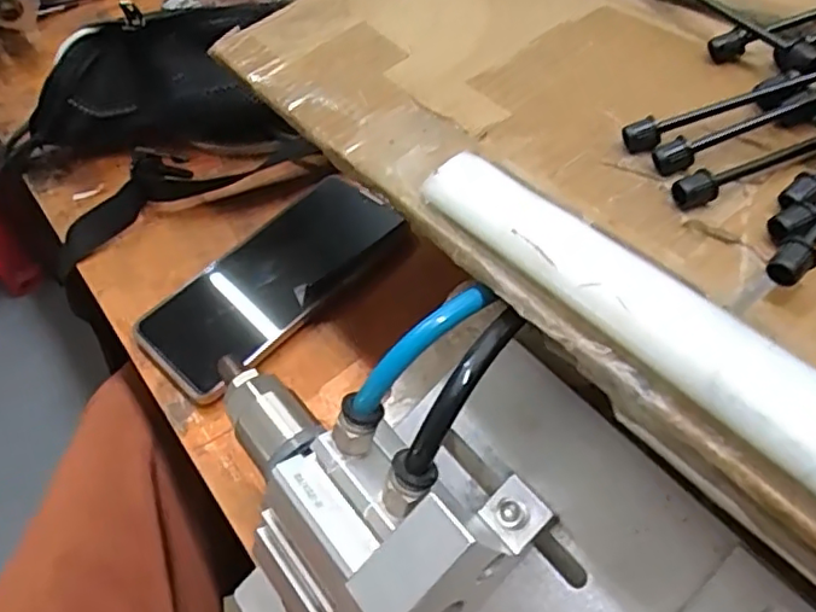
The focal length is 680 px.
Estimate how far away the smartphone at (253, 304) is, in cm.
41.0
